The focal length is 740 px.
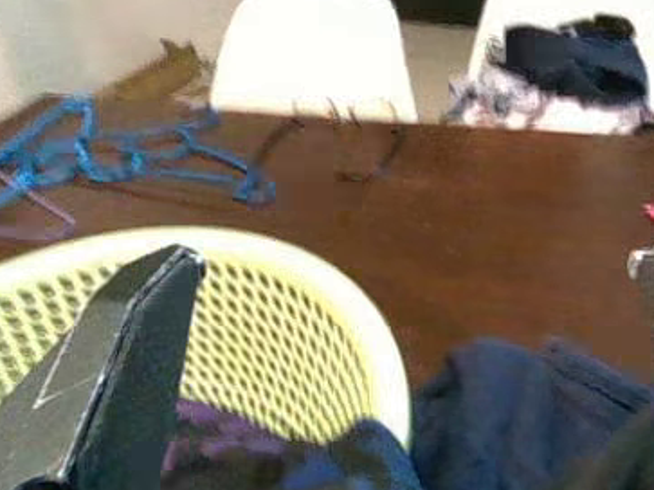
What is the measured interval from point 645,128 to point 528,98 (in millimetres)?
154

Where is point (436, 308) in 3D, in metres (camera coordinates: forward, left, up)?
(0.506, -0.075, -0.043)

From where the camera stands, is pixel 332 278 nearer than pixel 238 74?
Yes

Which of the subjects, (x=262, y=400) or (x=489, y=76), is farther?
(x=489, y=76)

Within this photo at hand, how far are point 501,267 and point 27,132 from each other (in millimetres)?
583

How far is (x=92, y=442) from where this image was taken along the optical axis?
0.243 feet

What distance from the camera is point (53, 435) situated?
0.074 m

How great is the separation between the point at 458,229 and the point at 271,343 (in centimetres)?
21.4

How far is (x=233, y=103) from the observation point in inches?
38.64

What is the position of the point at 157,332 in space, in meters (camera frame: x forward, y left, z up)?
(0.094, 0.021, -0.011)

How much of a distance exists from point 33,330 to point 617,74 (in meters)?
0.762

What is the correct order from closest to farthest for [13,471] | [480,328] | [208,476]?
[13,471] < [208,476] < [480,328]

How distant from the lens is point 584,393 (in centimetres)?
36.6

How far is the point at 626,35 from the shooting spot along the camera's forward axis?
1036mm

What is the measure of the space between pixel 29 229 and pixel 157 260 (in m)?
0.631

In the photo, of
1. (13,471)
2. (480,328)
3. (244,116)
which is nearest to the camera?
(13,471)

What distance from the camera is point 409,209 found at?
622 millimetres

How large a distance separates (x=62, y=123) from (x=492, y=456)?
707 millimetres

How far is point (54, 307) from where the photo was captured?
0.463m

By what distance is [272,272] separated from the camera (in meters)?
0.426

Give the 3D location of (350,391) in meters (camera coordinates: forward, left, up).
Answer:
(0.362, -0.011, -0.070)

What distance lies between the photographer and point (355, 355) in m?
0.362
